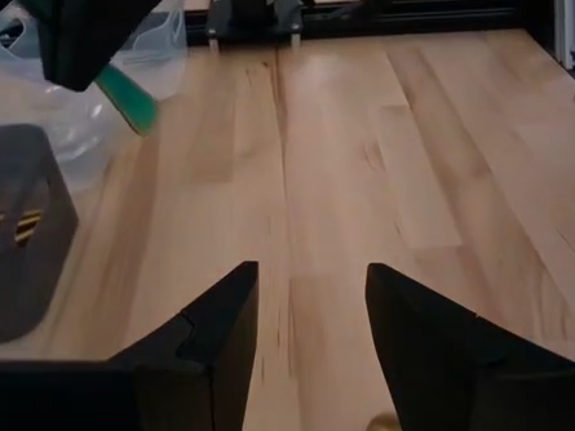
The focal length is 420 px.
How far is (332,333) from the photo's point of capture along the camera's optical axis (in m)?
0.28

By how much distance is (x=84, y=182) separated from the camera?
0.38 meters

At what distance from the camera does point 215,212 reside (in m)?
0.35

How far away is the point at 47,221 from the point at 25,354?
3.51 inches

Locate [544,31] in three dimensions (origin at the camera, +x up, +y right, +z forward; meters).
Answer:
(0.234, 0.327, 0.531)

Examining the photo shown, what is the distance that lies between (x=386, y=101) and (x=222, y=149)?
188 mm

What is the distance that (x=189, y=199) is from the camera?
360mm

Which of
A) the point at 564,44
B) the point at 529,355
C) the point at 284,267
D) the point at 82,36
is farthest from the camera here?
the point at 564,44

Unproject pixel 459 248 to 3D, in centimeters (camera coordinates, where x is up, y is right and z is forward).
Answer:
(-2.5, 13.0, 31.9)

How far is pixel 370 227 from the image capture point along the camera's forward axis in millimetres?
335

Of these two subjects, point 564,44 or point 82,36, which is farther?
point 564,44

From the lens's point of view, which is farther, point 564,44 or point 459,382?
point 564,44

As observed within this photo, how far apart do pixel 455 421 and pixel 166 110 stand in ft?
1.46

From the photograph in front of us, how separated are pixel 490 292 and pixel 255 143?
243 mm

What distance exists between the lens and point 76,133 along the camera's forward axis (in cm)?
39.1

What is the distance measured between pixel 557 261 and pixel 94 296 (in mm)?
338

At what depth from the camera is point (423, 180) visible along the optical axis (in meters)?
0.37

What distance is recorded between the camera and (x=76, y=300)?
29.5 cm

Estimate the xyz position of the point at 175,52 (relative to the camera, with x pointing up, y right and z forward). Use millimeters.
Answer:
(213, -146, 539)

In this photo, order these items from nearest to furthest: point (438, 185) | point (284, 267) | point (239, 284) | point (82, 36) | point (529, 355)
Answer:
point (529, 355), point (239, 284), point (82, 36), point (284, 267), point (438, 185)

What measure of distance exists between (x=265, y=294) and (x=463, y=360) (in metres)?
0.24

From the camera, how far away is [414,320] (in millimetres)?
77

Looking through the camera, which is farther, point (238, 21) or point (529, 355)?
point (238, 21)
